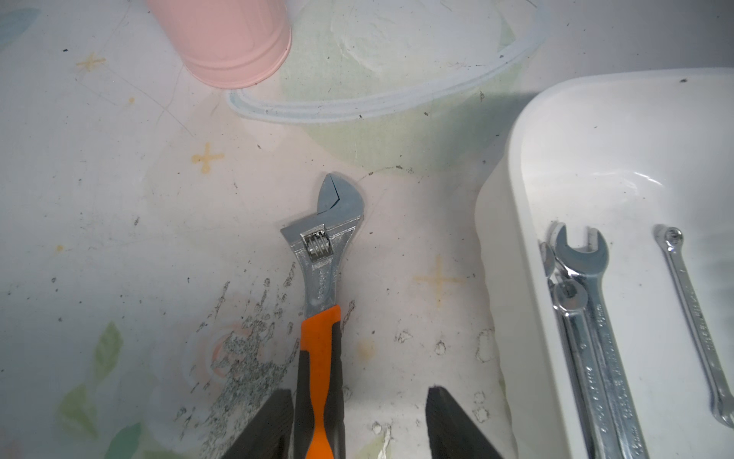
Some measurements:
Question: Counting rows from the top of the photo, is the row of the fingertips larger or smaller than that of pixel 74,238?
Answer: Larger.

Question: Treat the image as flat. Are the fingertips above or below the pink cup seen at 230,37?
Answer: Below.

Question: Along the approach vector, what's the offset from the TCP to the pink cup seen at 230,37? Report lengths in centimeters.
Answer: Approximately 15.0 cm.

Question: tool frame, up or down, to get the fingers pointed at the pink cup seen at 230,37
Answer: Up.

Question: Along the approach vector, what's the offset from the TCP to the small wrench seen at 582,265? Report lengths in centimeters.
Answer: Approximately 8.2 cm.

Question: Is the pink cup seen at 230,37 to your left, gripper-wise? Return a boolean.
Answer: True

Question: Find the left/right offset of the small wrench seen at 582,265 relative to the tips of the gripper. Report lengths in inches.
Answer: 5.7 in right.

